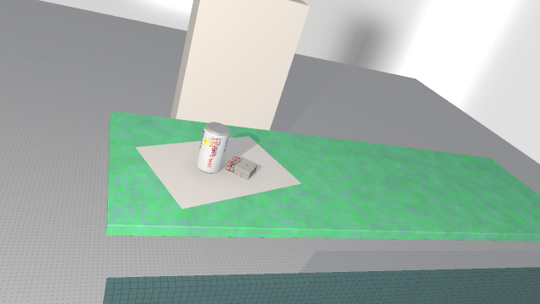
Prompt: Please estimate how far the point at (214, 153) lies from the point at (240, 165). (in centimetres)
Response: 9.7 centimeters

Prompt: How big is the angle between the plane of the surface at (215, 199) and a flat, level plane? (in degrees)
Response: 1 deg

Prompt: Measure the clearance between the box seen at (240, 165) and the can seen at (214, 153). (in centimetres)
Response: 1.5 centimeters

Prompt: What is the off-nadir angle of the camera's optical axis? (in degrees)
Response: 63 deg

